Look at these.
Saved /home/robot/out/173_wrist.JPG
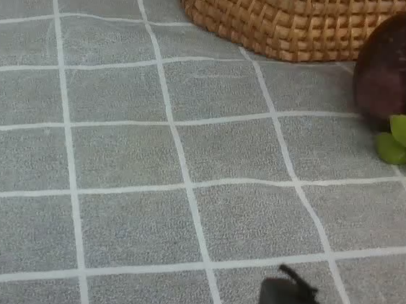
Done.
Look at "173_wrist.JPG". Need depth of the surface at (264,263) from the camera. The z-distance from the camera to the surface at (264,263) is 0.249 m.
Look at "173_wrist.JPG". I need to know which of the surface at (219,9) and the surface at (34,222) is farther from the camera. Comparing how far the surface at (219,9) and the surface at (34,222) are from the camera, the farther is the surface at (219,9).
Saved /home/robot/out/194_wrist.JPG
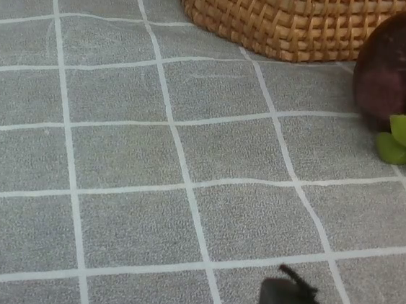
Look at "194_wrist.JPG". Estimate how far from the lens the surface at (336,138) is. Looking through the camera, the surface at (336,138) is about 0.307 m away.
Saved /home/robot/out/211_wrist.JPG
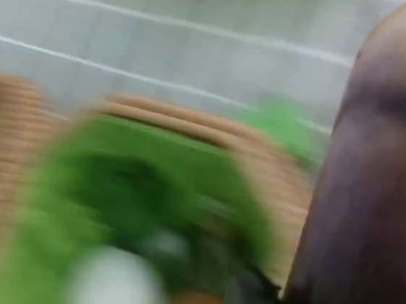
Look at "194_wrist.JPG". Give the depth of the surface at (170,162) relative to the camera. The surface at (170,162) has a depth from the camera of 0.277 m.
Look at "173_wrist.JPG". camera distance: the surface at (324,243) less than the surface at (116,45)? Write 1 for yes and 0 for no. 1
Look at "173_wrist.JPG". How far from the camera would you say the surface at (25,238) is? The surface at (25,238) has a depth from the camera of 0.234 m.
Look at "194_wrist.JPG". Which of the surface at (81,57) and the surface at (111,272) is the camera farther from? As for the surface at (81,57) and the surface at (111,272), the farther away is the surface at (81,57).
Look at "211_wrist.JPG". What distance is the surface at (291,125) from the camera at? The depth of the surface at (291,125) is 0.423 m.
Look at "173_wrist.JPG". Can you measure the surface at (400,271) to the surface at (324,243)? The Euclidean distance from the surface at (400,271) to the surface at (324,243) measures 0.029 m.
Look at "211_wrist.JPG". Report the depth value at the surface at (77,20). The surface at (77,20) is at a depth of 0.530 m.
